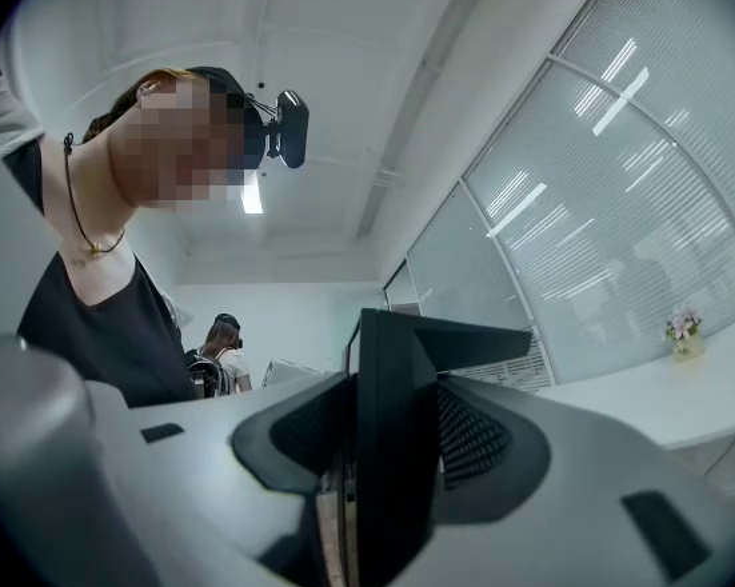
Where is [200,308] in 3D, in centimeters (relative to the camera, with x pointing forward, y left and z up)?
(235.5, 226.2, -23.8)

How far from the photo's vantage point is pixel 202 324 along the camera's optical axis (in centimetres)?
227.8

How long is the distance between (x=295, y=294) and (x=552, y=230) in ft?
9.247

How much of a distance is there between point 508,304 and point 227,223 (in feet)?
11.124

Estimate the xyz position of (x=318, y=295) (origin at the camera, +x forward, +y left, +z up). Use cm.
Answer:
(282.8, 69.8, -3.2)

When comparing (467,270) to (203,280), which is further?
(203,280)

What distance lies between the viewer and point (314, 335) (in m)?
2.556

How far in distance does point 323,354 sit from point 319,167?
2264 mm

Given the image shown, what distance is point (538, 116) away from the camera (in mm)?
655

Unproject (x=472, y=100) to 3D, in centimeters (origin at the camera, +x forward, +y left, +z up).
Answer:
(100.9, -76.9, 145.4)

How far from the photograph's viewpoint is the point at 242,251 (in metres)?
2.809

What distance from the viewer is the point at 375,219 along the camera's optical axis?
3.117 metres

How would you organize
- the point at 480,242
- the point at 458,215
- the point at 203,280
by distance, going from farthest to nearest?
the point at 203,280, the point at 458,215, the point at 480,242

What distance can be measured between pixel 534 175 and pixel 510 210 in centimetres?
24.7

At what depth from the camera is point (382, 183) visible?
94.33 inches

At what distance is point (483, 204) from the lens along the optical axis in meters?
1.149

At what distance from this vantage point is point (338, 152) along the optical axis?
77.75 inches

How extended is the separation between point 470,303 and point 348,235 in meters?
2.370

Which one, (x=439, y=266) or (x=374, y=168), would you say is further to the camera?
(x=374, y=168)

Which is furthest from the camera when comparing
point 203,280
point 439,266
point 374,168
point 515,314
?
point 203,280

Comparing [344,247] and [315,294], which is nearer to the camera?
[315,294]

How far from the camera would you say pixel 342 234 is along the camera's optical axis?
3.228m

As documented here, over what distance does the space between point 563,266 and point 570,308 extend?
0.689ft
